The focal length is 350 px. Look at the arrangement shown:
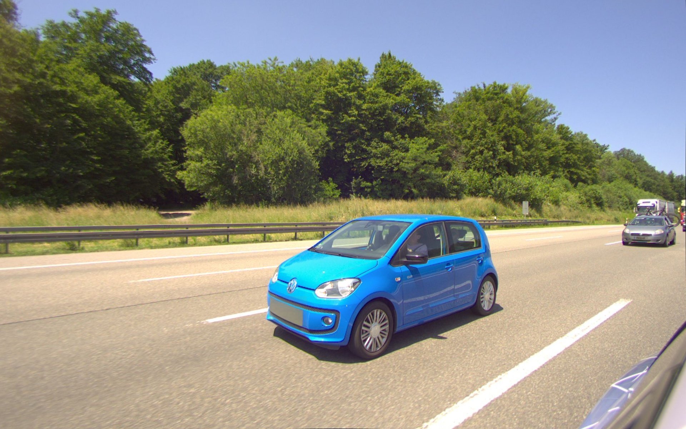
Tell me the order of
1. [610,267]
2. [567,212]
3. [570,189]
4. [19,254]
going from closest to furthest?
[610,267], [19,254], [567,212], [570,189]

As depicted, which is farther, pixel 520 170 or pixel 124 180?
pixel 520 170

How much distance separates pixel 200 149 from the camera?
31675 millimetres

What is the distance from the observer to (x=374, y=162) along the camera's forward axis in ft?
127

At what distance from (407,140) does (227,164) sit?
1997cm

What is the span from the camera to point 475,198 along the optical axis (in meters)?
41.7

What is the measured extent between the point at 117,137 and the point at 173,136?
18780 mm

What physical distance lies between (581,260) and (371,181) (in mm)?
32806

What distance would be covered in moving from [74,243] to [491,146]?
50.9m

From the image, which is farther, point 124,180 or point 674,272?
point 124,180

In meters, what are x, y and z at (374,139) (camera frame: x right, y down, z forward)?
(4.11, -7.61, 39.69)

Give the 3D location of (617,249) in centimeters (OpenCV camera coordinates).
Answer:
(1163, 158, 1479)

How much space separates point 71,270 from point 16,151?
21.0m

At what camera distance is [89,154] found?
103ft

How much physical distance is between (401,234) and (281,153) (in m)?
27.4

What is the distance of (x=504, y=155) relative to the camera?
5120cm

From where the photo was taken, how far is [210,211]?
30.4 metres

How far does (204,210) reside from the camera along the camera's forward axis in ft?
109

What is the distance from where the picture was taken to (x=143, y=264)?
10.1 meters

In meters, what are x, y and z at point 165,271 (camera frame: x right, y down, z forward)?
(-4.43, 1.51, 9.09)

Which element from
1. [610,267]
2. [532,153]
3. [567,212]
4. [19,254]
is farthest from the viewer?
[532,153]

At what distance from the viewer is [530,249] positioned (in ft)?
48.5

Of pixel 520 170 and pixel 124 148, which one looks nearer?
pixel 124 148
